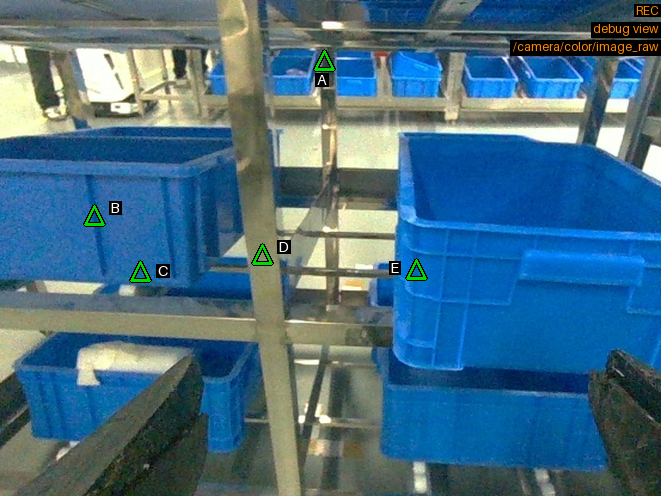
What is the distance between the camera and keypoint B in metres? 0.651
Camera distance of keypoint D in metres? 0.566
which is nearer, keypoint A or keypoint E keypoint E
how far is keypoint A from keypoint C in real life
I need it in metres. 0.684
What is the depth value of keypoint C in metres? 0.676
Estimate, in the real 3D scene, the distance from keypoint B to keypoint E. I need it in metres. 0.443
